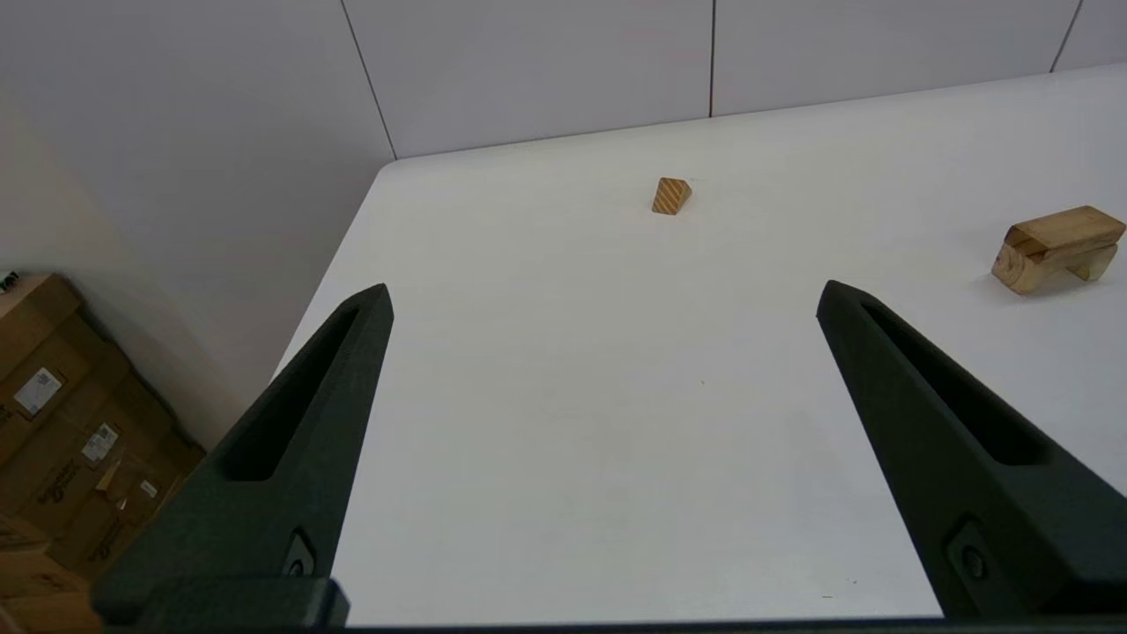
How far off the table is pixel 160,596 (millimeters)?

235 mm.

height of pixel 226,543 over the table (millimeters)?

233 mm.

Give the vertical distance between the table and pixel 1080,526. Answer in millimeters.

220 mm.

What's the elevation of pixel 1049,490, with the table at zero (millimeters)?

219 mm.

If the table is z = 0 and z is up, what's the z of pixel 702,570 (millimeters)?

0 mm.

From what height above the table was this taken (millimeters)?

289 mm.

